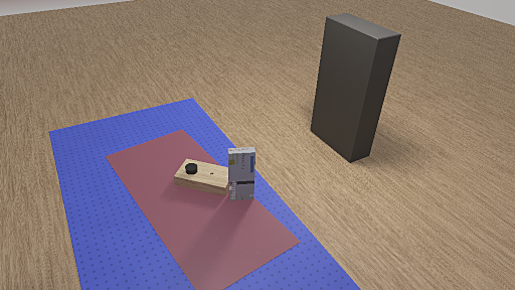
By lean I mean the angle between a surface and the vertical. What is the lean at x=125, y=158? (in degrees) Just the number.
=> 90
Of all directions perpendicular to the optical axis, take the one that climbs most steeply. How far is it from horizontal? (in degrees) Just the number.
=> 54
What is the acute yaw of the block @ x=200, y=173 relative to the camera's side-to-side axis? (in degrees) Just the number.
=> 16
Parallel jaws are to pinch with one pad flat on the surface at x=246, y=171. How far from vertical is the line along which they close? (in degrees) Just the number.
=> 90
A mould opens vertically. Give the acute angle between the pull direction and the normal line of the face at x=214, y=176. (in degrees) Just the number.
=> 1
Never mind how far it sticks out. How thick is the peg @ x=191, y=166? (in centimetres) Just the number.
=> 3
